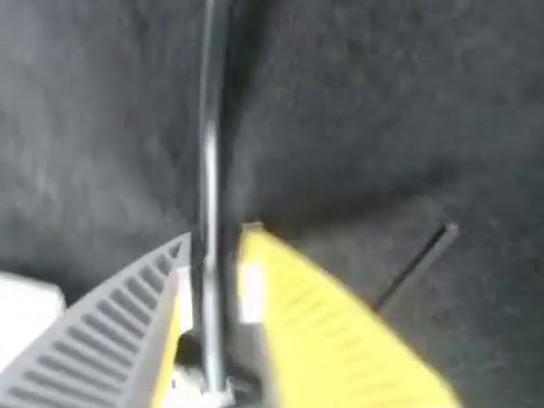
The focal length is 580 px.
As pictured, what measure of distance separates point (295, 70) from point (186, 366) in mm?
77

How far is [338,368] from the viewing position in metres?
0.093

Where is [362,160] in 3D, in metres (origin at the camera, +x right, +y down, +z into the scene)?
(0.019, -0.009, 0.125)

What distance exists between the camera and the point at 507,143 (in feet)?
0.411

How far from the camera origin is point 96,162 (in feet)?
0.401

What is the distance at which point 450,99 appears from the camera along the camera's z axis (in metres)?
0.120

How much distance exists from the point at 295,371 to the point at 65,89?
0.070m

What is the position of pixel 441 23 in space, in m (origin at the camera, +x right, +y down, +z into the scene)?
(0.032, -0.035, 0.113)

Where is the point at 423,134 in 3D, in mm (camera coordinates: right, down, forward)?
(31, -14, 123)

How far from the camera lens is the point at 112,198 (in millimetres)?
126

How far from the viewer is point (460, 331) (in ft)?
0.477

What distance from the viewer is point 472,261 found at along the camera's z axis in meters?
0.137

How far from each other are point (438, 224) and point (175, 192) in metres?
0.058

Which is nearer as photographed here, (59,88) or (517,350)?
(59,88)

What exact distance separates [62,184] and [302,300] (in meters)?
0.057

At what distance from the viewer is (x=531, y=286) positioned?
141 mm

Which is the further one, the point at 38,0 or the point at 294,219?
the point at 294,219

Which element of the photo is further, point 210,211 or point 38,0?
point 210,211

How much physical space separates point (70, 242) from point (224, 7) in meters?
0.063

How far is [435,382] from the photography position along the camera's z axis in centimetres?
8.9

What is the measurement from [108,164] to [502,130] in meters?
0.082
